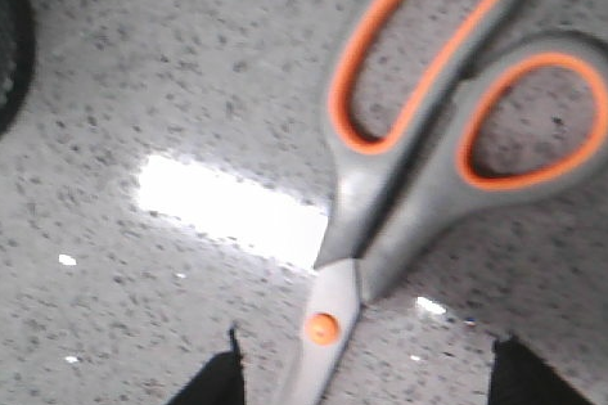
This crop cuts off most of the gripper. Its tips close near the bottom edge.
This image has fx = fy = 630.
> The scissors: how far in front of the fingers, along the direction the hand points? Use a full sentence.
Along where the gripper points, the separation between its tips and the scissors is 0.072m.
> Which way is the scissors from the fingertips, left or right, and how far? Use a full sentence.
Centering the tool tip on the scissors calls for a sideways translation of 0.007m right.
> From the wrist camera's point of view, how high or low is the scissors relative to the gripper's aim? Use a full sentence.
In gripper coordinates, the vertical delta from the gripper's pointing axis to the scissors is 0.013m up.
